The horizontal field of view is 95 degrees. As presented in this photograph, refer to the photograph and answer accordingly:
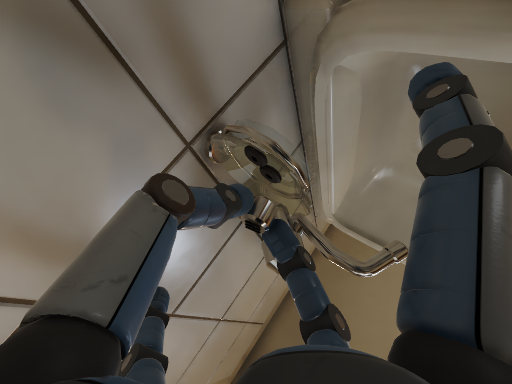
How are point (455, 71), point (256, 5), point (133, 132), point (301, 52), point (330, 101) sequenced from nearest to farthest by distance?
point (455, 71)
point (133, 132)
point (256, 5)
point (301, 52)
point (330, 101)

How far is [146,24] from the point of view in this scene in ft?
0.475

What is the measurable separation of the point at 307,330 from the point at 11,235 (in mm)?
182

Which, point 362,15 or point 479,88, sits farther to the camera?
point 479,88

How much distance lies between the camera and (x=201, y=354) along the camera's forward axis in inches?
16.87

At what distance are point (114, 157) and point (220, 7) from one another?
13.7 centimetres

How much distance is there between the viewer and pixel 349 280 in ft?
2.485

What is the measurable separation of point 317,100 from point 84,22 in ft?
0.747

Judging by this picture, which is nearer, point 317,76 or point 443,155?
point 443,155

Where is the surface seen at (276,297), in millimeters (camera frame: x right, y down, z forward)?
(60, 307, 681)

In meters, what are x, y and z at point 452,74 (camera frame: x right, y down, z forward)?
(0.085, -0.051, 0.101)

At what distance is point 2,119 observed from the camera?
4.52 inches

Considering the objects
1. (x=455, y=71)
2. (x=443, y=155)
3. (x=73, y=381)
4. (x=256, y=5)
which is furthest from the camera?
(x=256, y=5)

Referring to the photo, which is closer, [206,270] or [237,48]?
[237,48]

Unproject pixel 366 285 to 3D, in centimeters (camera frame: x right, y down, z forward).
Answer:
(34.9, 29.5, 73.7)

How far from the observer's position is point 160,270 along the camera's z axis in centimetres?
7.1

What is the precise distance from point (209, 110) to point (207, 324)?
0.352m

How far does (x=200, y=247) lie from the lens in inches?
11.30

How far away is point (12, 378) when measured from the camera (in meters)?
0.038

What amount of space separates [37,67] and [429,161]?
0.178m

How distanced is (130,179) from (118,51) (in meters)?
0.085

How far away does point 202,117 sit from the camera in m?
0.207

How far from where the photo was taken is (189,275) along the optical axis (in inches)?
11.57
